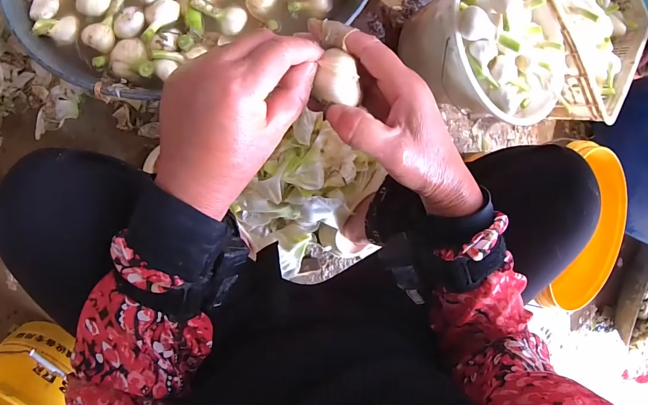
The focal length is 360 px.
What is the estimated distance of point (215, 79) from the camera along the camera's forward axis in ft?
0.60

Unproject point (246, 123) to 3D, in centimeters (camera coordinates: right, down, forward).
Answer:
(-4.4, -4.4, 19.7)

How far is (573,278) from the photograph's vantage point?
0.56 metres

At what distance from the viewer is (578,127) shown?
0.89 meters

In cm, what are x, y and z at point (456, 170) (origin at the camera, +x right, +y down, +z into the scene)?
(9.8, -2.2, 25.4)

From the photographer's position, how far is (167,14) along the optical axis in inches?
16.21

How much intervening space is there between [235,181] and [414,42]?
528 millimetres

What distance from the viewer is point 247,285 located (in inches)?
14.61

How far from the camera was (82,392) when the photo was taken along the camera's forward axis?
0.638ft

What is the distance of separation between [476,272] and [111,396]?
298 mm

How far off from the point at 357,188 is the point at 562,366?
1.23 metres

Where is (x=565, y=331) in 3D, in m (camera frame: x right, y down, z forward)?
(0.886, 0.478, 1.036)

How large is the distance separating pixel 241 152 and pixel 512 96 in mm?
457

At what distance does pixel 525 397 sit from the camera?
188 millimetres

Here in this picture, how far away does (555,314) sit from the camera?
3.326 feet

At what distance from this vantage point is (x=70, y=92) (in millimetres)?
503
